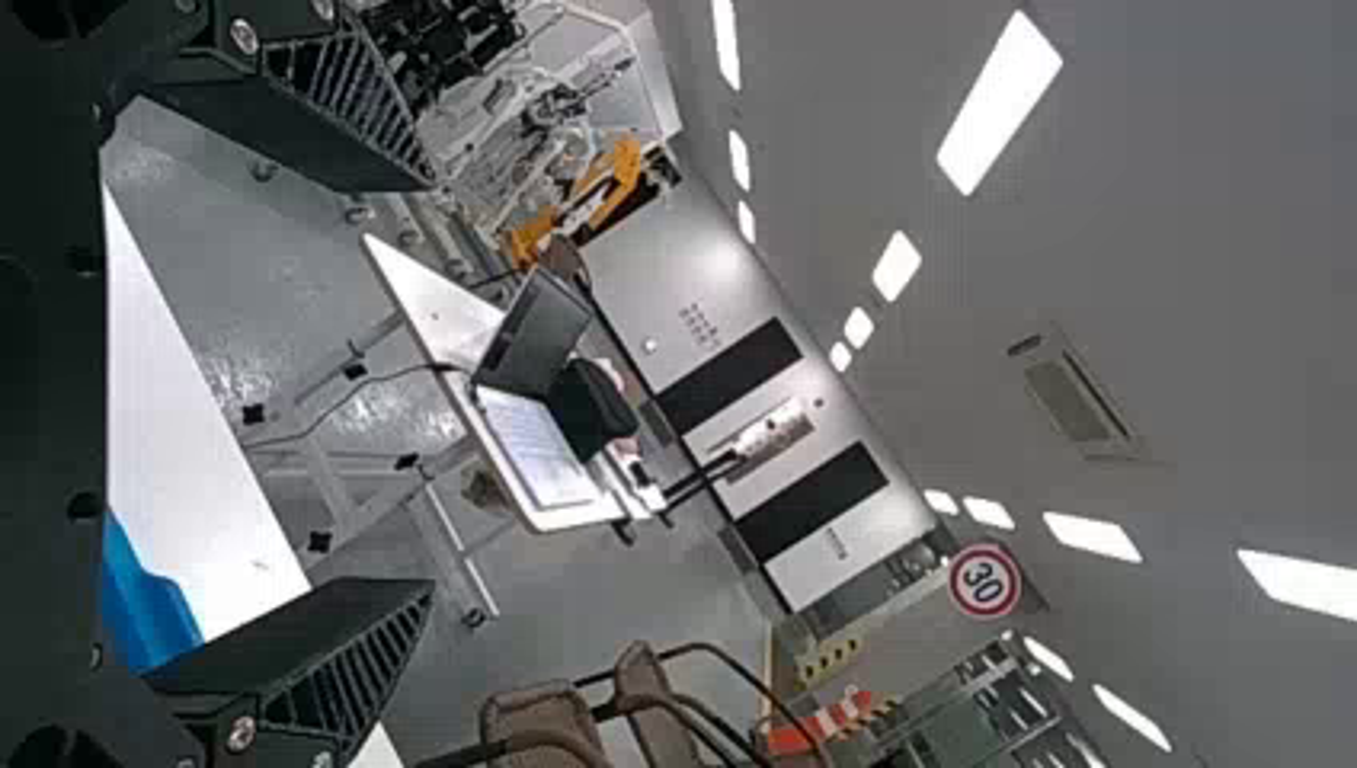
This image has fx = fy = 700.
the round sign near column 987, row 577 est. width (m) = 0.44
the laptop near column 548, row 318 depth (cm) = 131
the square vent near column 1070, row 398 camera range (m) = 3.92
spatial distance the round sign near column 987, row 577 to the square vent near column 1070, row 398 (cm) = 132
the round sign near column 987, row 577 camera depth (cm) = 448
